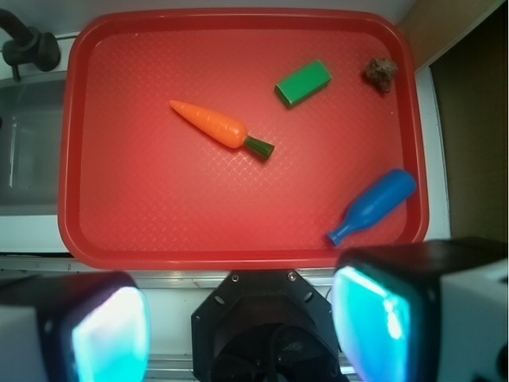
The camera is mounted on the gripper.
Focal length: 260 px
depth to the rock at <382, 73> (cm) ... 28.6
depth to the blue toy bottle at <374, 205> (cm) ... 27.3
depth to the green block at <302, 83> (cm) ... 29.4
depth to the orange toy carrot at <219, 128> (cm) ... 28.0
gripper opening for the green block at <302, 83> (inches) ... 1.2
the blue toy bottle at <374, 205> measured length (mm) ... 109
